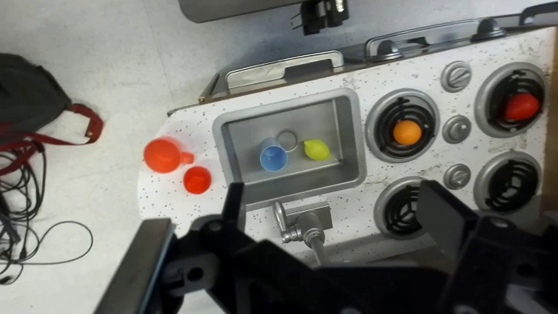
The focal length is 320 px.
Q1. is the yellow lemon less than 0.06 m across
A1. Yes.

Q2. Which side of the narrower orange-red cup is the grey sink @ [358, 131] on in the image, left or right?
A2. Right.

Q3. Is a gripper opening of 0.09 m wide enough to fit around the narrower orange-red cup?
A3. Yes.

